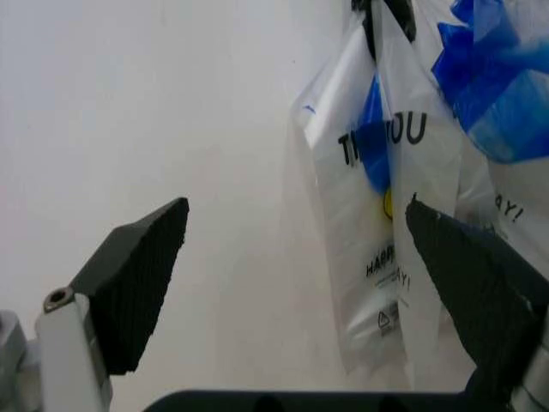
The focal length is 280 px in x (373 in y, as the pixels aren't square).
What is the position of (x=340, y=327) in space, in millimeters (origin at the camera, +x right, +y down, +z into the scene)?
(97, 127, 395)

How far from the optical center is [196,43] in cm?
37.2

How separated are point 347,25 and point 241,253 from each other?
0.29 meters

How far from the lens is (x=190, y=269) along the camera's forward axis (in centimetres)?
40.5

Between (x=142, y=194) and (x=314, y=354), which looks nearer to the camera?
(x=142, y=194)

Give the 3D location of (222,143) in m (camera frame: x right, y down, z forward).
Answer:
(-0.071, -0.067, 0.393)

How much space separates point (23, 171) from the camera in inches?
13.91

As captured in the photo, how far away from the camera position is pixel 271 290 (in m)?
0.43

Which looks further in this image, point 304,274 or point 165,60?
point 304,274

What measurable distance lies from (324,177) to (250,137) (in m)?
0.12

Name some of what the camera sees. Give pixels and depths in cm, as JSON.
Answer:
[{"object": "bag", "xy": [387, 215], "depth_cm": 40.8}]

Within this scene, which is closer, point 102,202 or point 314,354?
point 102,202

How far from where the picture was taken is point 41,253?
0.37 m

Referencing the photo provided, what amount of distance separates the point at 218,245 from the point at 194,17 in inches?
9.28

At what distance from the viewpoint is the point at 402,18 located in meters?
0.37

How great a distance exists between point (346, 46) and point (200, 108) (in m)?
0.21

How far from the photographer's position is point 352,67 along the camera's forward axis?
37.4 centimetres

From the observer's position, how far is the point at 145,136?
37.4cm
